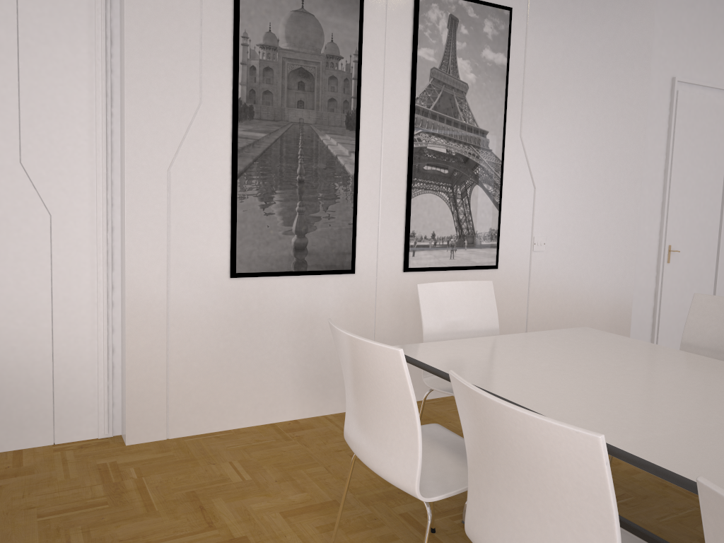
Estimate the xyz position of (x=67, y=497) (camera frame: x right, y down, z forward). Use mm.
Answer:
(-1289, 1046, 2744)

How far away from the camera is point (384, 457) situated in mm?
1966

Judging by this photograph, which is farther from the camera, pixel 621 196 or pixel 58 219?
pixel 621 196

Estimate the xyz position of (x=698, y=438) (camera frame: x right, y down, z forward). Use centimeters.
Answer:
(93, 50, 173)

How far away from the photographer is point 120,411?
11.3 feet

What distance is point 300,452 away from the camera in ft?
10.9

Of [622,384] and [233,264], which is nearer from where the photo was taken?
[622,384]

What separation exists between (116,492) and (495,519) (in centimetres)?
196

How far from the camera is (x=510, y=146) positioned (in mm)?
4363

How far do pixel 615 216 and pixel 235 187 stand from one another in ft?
10.1

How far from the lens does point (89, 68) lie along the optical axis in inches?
126

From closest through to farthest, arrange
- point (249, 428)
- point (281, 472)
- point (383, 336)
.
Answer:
point (281, 472), point (249, 428), point (383, 336)

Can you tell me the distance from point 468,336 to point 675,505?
1195mm

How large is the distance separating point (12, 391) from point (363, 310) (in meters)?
1.96

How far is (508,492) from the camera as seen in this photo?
57.4 inches

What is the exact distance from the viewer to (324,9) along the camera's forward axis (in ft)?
11.7

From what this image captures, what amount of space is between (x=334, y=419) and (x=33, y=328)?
174cm

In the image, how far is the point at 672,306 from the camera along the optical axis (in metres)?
5.64

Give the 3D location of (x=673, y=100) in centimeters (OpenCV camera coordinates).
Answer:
(266, -135, 535)

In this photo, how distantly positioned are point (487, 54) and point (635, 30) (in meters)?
1.51

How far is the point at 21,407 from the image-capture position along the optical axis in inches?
126

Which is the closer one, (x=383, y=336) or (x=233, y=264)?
(x=233, y=264)

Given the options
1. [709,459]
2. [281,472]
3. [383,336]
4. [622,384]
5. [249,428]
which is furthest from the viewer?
[383,336]
